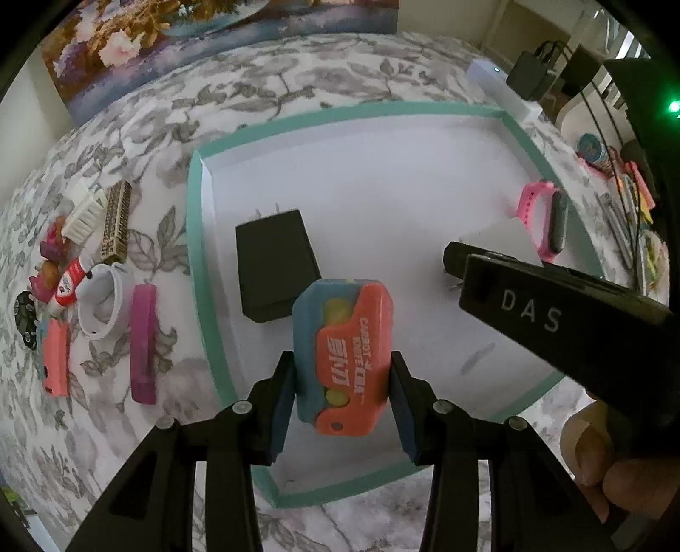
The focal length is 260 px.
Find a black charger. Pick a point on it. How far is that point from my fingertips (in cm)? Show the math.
Where the fingertips would meet: at (338, 360), depth ≈ 13.1 cm
Black charger: at (274, 263), depth ≈ 12.6 cm
Ahead = object depth - fingertip depth = 12.6 - 13.1 = -0.5 cm
Right of the fingertips ≈ -3.2 cm
Down from the fingertips ≈ -4.9 cm
Distance = sqrt(ahead^2 + right^2 + down^2) = sqrt((-0.5)^2 + (-3.2)^2 + (-4.9)^2) = 5.9 cm
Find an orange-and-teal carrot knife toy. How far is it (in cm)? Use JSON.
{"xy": [344, 357], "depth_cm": 10.9}
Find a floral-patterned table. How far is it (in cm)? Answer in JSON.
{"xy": [255, 94], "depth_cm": 20.2}
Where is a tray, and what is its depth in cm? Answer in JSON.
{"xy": [199, 255], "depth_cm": 13.3}
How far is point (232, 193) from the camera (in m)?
0.167
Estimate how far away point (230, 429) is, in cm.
6.8
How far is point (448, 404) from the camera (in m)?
0.079
